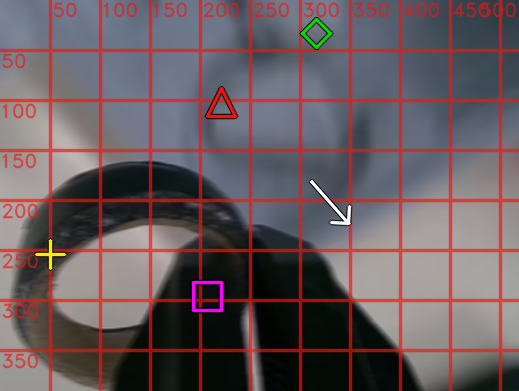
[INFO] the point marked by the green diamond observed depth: 12.5 cm
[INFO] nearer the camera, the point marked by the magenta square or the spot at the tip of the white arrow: The point marked by the magenta square
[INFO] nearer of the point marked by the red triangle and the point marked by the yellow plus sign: The point marked by the yellow plus sign
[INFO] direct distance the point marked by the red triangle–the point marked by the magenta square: 6.5 cm
